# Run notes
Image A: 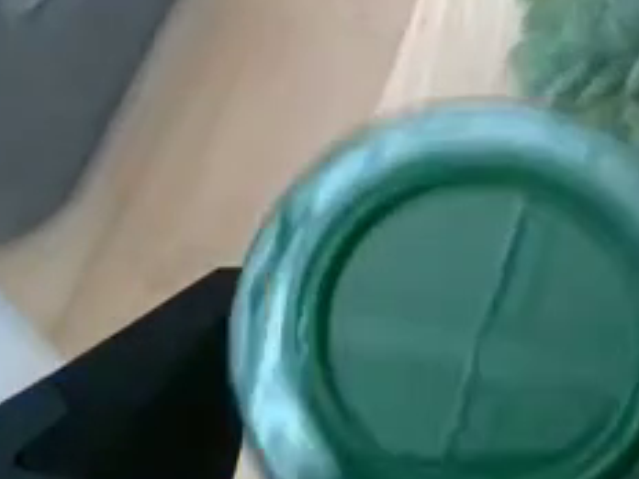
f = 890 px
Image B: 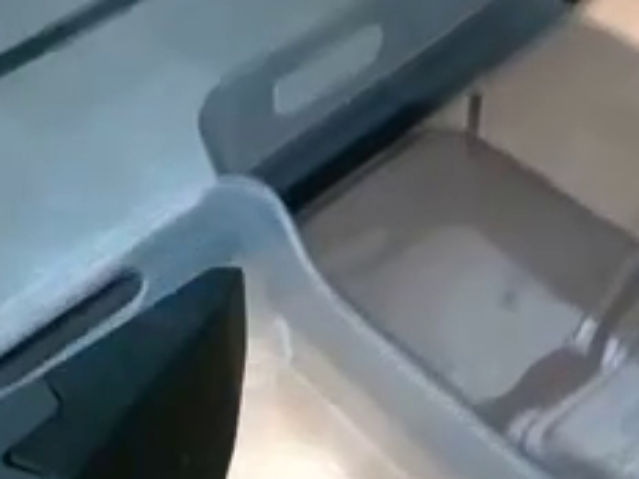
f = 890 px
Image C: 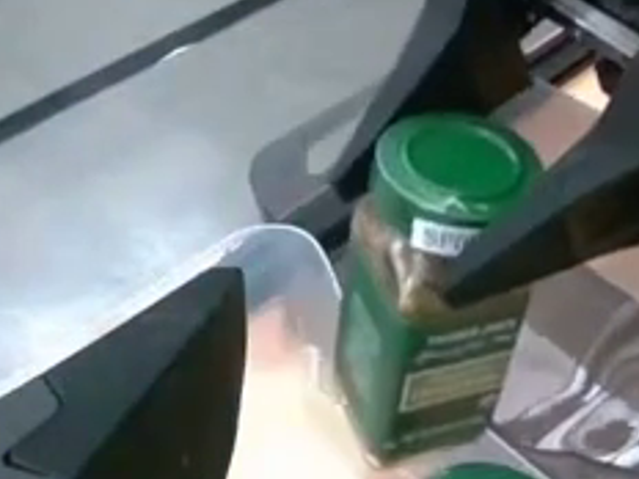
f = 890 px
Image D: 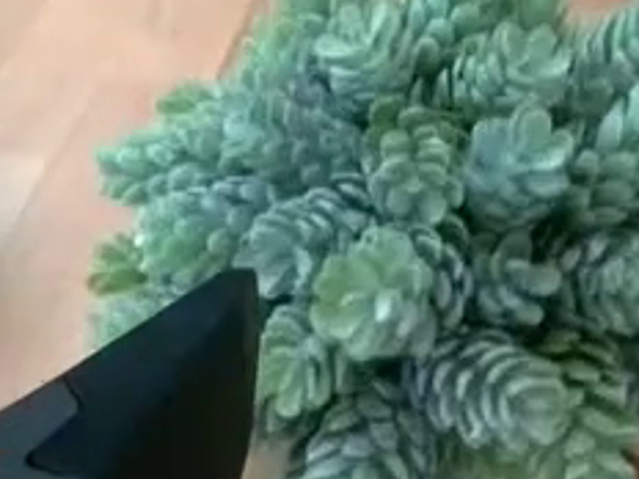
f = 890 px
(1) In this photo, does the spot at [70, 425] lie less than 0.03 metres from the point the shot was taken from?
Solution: No.
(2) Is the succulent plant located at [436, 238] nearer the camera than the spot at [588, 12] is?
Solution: Yes.
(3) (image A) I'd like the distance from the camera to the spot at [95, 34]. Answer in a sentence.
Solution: The range from the camera to the spot at [95, 34] is 0.191 metres.
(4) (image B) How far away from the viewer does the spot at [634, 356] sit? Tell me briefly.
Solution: The depth of the spot at [634, 356] is 0.322 metres.
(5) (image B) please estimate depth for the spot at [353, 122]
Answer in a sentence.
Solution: From the lens, the spot at [353, 122] is about 0.362 metres away.
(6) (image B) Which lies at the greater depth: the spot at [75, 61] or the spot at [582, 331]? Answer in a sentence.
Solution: Between the spot at [75, 61] and the spot at [582, 331], the object deeper in the scene is the spot at [75, 61].
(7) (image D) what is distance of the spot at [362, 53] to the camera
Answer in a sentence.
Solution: The distance from the camera to the spot at [362, 53] is 0.176 metres.
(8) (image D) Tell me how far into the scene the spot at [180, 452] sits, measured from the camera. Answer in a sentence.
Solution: The camera is separated from the spot at [180, 452] by 0.078 metres.
